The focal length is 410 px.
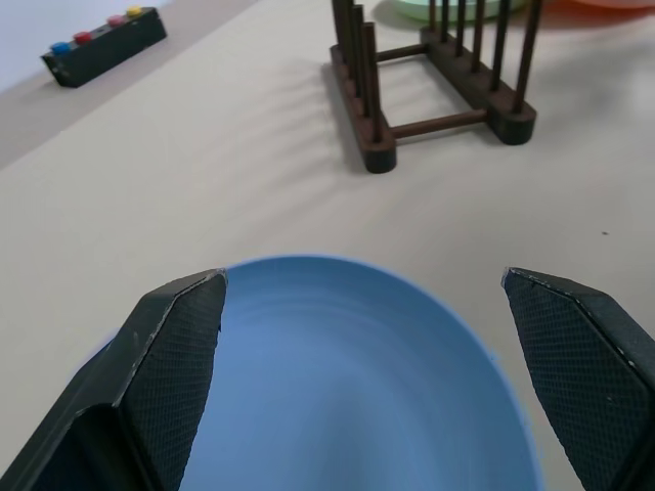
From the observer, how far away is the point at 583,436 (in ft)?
0.232

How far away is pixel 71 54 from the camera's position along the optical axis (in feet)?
1.635

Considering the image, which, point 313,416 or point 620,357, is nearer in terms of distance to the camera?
point 620,357

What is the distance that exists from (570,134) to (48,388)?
350 mm

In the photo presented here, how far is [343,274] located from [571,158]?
0.573 feet

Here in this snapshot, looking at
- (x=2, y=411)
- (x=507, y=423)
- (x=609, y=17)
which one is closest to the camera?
(x=507, y=423)

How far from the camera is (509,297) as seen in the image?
0.100m

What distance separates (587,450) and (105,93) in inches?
22.33

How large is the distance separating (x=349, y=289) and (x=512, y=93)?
21.1 cm

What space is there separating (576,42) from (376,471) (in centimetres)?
41.5

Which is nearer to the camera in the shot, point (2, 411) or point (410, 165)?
point (2, 411)

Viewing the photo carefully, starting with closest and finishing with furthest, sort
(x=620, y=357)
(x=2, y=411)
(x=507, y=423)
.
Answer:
(x=620, y=357)
(x=507, y=423)
(x=2, y=411)

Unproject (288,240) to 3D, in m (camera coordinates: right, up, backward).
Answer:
(-0.024, 0.004, -0.245)

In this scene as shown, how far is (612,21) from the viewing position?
389mm

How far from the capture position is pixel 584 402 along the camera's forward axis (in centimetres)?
7.0

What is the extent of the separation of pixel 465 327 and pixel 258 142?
0.240 m

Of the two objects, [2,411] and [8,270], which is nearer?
[2,411]

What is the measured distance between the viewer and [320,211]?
261 millimetres

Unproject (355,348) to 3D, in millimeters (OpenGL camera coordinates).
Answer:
(12, -45, -183)

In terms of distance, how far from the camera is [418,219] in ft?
0.789

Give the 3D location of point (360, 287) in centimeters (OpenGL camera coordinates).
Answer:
(1.6, -2.0, -19.8)

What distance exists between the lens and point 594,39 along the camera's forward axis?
0.371 m

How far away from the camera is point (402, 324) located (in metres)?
0.181
